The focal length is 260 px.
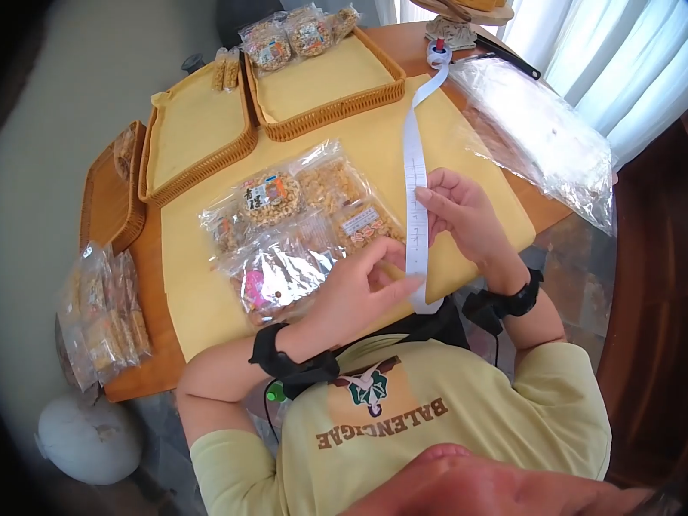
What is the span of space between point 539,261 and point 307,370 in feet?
3.55

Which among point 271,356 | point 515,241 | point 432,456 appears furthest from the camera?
point 515,241

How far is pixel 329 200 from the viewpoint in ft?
1.09

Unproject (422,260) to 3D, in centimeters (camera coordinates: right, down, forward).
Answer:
(7.6, 0.2, 24.7)

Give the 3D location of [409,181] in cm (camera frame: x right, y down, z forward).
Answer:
(6.3, -7.4, 24.1)

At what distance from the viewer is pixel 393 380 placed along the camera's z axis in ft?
0.82

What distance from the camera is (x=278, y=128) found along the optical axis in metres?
0.36

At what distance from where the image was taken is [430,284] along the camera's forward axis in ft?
1.00

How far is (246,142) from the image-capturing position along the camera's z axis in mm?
370

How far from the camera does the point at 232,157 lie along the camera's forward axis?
0.38m

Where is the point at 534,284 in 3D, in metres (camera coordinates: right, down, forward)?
(0.216, 0.032, 0.244)

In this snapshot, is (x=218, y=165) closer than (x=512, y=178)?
No

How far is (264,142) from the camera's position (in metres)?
0.39

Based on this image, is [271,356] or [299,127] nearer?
[271,356]

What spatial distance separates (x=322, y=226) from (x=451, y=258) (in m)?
0.16

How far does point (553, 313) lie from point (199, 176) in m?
0.57

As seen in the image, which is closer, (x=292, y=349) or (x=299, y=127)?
(x=292, y=349)

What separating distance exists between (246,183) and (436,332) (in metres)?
0.38

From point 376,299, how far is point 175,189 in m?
0.39

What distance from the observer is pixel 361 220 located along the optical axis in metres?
0.31

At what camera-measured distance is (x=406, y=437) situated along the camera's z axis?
0.18 meters

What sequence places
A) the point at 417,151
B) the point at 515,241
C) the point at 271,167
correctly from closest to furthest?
the point at 417,151 → the point at 515,241 → the point at 271,167

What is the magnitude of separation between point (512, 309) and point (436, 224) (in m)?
0.14
